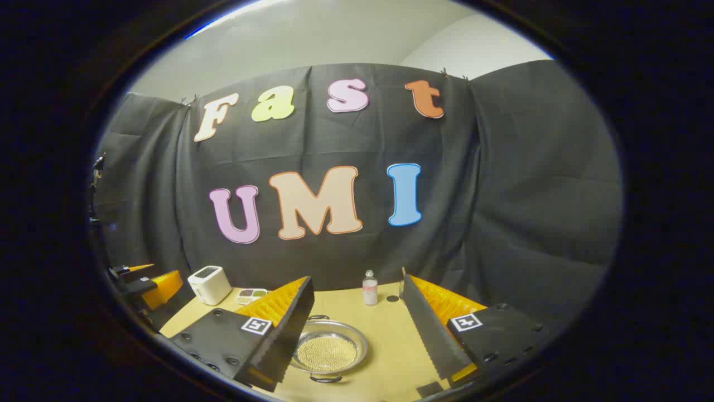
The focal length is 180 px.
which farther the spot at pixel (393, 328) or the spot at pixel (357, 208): the spot at pixel (357, 208)
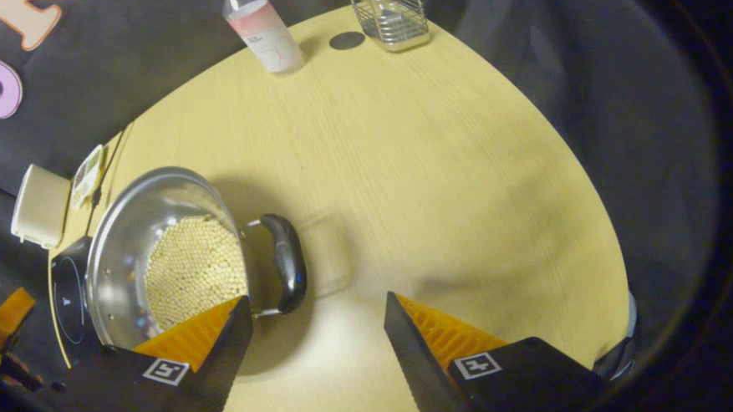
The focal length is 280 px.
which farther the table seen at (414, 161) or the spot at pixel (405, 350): the table seen at (414, 161)
